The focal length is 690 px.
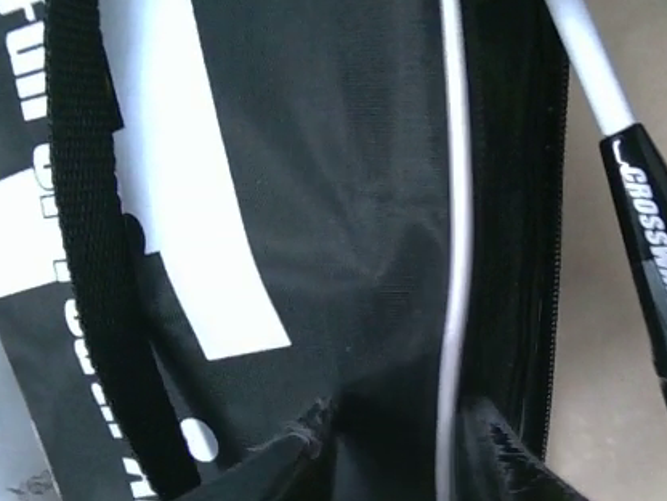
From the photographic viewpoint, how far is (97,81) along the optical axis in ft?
0.54

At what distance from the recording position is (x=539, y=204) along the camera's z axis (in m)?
0.16

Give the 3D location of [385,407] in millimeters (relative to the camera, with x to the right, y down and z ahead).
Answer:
(11, 32, 142)

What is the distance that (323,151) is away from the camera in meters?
0.14

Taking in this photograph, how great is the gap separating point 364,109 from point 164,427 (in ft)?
0.29

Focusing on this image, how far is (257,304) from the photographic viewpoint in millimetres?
158

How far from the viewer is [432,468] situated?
0.451 ft

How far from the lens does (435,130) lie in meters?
0.13

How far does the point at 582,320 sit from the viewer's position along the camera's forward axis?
22.0cm

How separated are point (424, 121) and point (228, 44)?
0.05 metres

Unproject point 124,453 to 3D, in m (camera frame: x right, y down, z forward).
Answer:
(-0.050, 0.049, 0.174)

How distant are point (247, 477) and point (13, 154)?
124mm

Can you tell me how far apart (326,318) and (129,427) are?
5.6 centimetres

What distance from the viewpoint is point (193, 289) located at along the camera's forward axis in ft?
0.54

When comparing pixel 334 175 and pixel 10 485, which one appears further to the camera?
pixel 10 485

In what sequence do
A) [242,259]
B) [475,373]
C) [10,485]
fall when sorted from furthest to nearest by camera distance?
[10,485] > [242,259] > [475,373]

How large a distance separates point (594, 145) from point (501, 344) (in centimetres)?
9.9

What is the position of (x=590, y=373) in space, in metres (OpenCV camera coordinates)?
(0.087, 0.041, 0.221)

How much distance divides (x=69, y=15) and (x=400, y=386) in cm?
10.5

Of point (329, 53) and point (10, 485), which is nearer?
point (329, 53)

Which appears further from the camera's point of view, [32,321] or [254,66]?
[32,321]

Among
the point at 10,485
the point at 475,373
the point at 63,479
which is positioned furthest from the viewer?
the point at 10,485

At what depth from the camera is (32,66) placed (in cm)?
17.9
